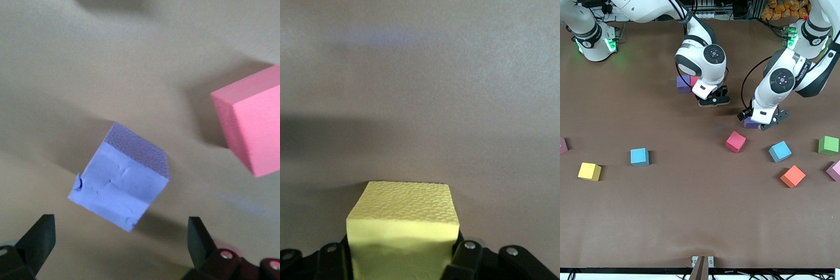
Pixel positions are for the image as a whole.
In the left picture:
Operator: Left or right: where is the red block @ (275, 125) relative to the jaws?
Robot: Confirmed: right.
